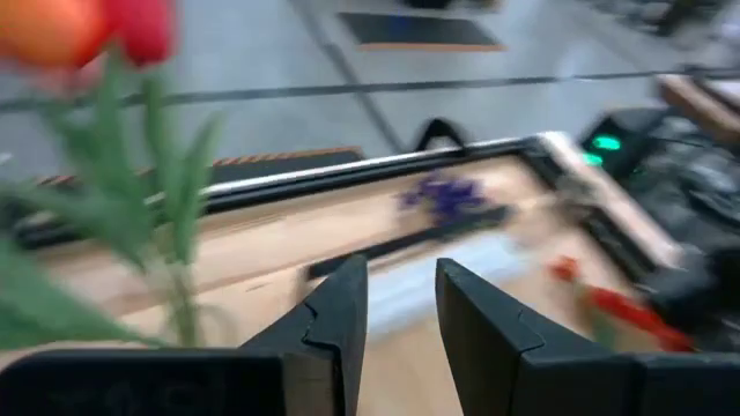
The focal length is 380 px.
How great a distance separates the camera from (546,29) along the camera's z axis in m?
3.760

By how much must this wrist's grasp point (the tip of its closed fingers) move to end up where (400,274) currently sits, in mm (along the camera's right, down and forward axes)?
(12, 31, 184)

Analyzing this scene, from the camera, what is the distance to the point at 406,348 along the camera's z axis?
25.9 cm

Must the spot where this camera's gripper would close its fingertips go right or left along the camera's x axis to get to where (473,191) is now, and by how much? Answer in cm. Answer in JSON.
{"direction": "right", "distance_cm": 13.7}

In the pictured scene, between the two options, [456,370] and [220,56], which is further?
[220,56]

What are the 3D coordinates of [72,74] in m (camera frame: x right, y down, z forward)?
(-0.115, -0.053, 0.142)

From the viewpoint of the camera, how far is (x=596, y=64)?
11.779 feet

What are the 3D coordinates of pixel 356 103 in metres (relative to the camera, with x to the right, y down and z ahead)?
(-0.088, -0.605, 2.106)

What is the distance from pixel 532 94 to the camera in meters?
2.819

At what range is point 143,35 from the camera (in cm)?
15.9

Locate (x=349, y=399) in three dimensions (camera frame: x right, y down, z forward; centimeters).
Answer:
(-0.5, 4.0, 7.9)

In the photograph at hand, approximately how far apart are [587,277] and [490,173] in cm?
22.3

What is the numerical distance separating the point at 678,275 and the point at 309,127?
1602 millimetres

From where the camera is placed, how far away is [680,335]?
52.1cm

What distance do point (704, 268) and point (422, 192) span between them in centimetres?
41.0

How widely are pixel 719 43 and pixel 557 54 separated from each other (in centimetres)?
277.5

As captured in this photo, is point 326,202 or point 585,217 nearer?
point 326,202

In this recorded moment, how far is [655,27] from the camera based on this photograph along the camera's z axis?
4.690 meters

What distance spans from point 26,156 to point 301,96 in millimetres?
1166

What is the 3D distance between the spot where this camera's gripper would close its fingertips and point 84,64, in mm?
147

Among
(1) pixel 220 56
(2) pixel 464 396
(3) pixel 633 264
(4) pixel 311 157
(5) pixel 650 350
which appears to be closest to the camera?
(2) pixel 464 396

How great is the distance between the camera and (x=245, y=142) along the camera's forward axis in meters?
1.677

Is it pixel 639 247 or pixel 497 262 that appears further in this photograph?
pixel 639 247

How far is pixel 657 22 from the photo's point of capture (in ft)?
15.259

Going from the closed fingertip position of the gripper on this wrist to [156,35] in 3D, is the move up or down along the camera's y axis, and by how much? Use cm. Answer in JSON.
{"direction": "up", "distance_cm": 9.7}

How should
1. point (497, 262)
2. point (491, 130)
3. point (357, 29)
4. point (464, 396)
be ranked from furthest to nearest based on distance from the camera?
point (357, 29)
point (491, 130)
point (497, 262)
point (464, 396)

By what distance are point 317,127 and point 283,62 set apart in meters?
0.544
